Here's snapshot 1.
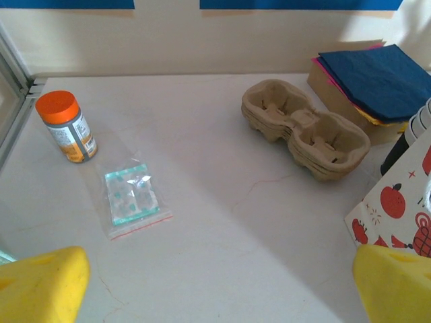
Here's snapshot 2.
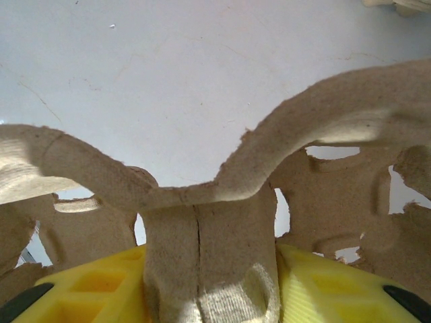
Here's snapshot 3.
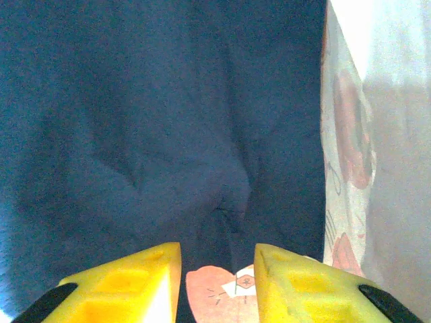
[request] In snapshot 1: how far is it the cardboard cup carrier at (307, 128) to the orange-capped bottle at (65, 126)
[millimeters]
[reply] 357
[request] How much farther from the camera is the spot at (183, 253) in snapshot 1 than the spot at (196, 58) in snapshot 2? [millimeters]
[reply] 63
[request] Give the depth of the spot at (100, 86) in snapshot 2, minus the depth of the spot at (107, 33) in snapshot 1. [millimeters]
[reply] -247
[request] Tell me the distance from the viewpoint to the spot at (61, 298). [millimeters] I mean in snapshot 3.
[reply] 58
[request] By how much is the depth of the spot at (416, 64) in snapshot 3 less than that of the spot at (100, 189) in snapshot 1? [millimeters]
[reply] 339
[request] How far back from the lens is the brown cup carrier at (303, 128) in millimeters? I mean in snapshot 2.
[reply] 62
